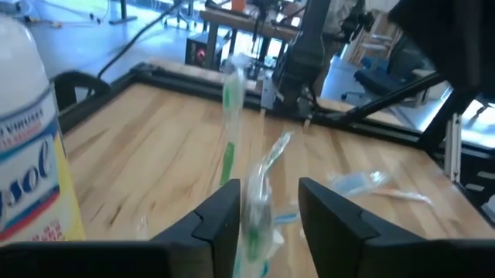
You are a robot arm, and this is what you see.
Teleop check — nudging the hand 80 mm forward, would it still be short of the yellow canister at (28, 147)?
No

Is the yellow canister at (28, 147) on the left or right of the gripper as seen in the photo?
Left

